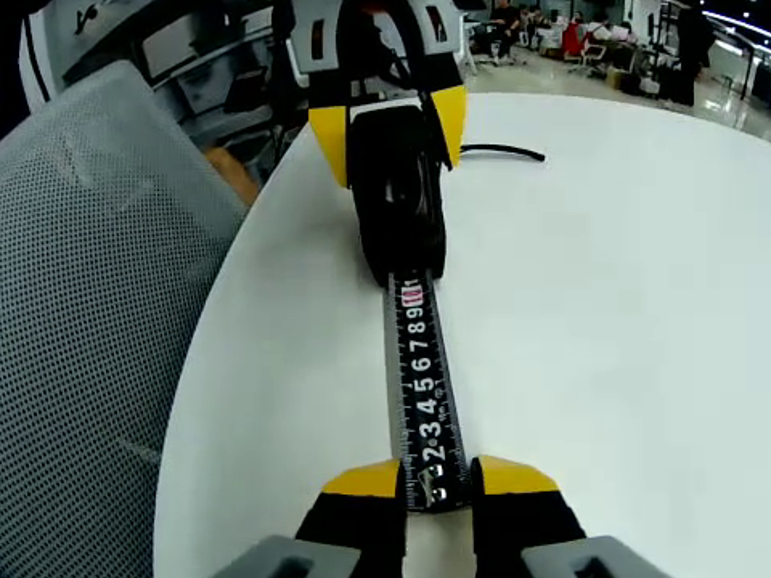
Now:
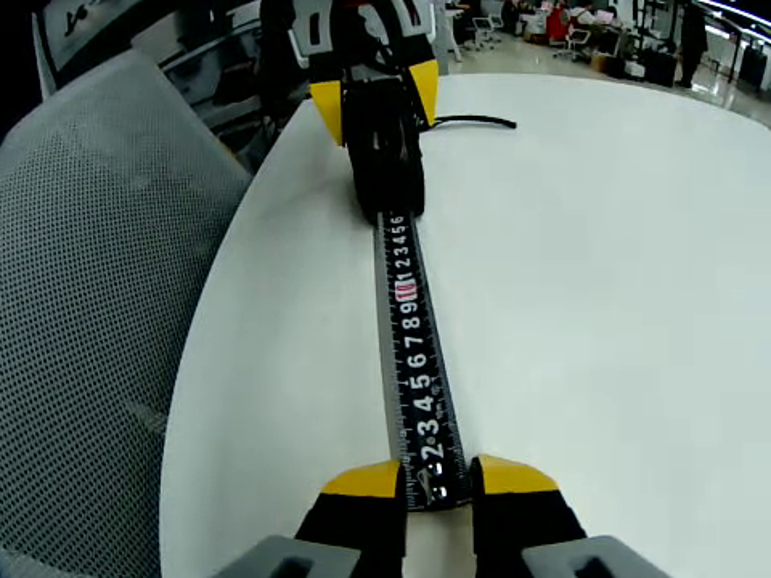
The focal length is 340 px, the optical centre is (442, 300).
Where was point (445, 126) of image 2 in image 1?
[465, 156]
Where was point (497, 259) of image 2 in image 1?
[521, 324]
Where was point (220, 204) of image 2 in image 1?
[217, 230]
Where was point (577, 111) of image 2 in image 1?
[603, 138]
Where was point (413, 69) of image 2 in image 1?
[436, 97]
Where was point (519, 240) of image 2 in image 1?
[546, 299]
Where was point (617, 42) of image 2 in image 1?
[632, 58]
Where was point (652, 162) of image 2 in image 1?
[684, 200]
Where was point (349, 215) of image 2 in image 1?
[353, 259]
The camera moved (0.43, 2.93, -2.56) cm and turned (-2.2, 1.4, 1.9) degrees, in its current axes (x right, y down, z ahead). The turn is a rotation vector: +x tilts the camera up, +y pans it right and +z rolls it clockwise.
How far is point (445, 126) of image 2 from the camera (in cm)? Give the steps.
Same point in image 1: (465, 156)
Lens distortion: too large to triangulate
Depth by eye ≈ 33.3 cm
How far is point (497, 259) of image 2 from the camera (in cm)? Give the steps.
Same point in image 1: (521, 324)
Lens distortion: small
With the camera's turn undone = (521, 324) rotated by (2.2, -1.4, -1.9) degrees = (513, 308)
Parallax in y = 308 − 259 = 49 px
Pixels from centre = 308 − 300 = 8 px
Depth = (focal length × move down − pixels from centre × move ahead) ÷ parallax = (340 × 2.93 − 8 × (-2.56)) ÷ 49 = (996.2 − (-20.48)) ÷ 49 = 1016.68 ÷ 49 = 20.7 cm
